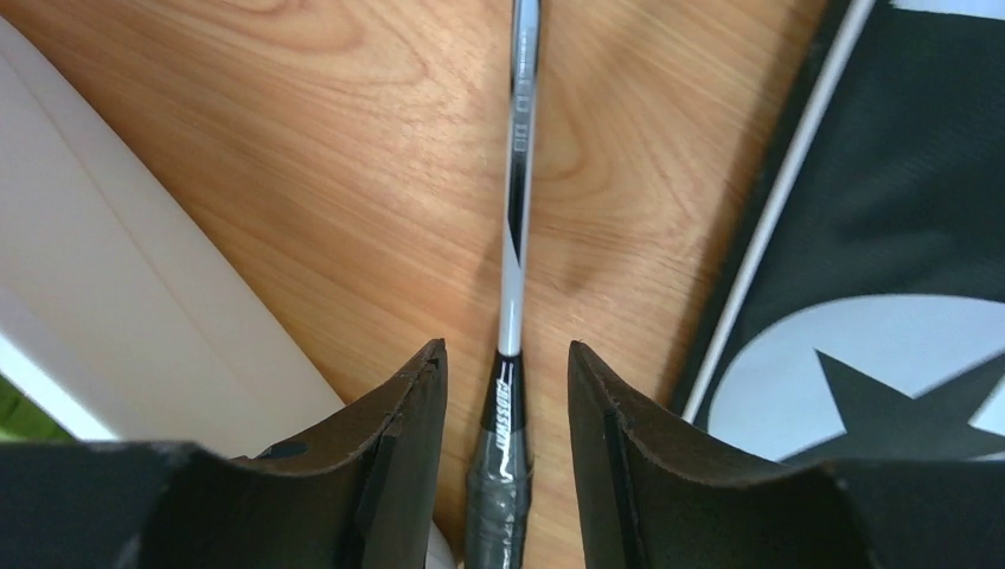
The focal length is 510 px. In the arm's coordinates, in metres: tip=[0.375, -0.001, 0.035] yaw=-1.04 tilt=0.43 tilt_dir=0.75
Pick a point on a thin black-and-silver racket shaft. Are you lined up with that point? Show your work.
Thin black-and-silver racket shaft: pixel (500, 474)
Spot straight below the gripper: (512, 322)
Offset right in the image ≈ -0.002 m
Offset up in the image ≈ -0.056 m
Image right, in the arm's axes = (cos(yaw), sin(yaw)) = (cos(-1.04), sin(-1.04)) = (0.506, -0.862)
Image up, in the arm's axes = (-sin(yaw), cos(yaw)) = (0.862, 0.506)
Move = offset right · image right + offset up · image up = -0.002 · (0.506, -0.862) + (-0.056) · (0.862, 0.506) = (-0.049, -0.027) m
Goal = tip + move = (0.375, -0.001) + (-0.049, -0.027) = (0.326, -0.028) m
Distance to move = √((-0.049)² + (-0.027)²) = 0.056 m
Lined up (within 0.02 m)? 0.056 ≥ 0.02, so no
